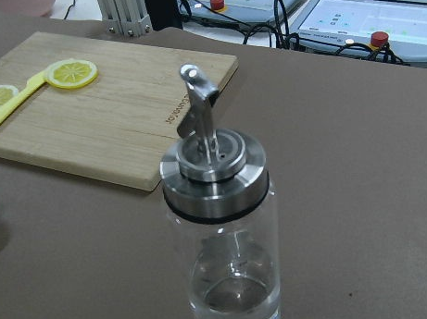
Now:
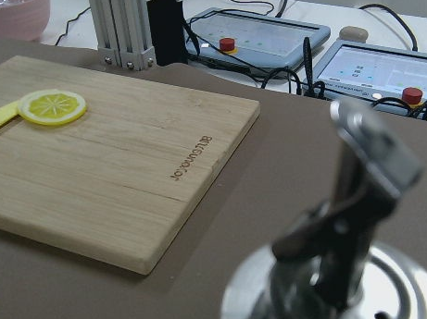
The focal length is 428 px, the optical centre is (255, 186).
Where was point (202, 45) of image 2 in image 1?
[195, 6]
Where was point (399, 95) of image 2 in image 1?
[368, 39]
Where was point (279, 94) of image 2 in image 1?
[255, 48]
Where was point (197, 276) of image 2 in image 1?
hidden
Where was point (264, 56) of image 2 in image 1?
[251, 12]
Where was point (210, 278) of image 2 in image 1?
hidden
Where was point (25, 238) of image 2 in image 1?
[63, 172]
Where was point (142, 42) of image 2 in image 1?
[138, 12]
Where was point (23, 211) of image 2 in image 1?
[60, 153]
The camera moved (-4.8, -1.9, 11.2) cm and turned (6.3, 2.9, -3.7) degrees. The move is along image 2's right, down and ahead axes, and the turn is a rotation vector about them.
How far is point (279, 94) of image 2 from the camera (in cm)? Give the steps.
In image 1: (255, 48)
Lens distortion: small
Without the rotation = (255, 48) rotated by (-6.3, -2.9, 3.7) degrees = (241, 98)
Parallax in x = 241 - 279 = -38 px
Pixels from centre = 241 - 255 = -14 px
Depth = (focal length × move right - pixels from centre × move ahead) / parallax = (428 × (-4.8) - (-14) × 11.2) / (-38) = (-2054.4 - (-156.8)) / (-38) = -1897.6 / (-38) = 49.9 cm
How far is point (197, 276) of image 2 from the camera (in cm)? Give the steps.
In image 1: hidden, so can't triangulate
Depth ≈ 30.1 cm
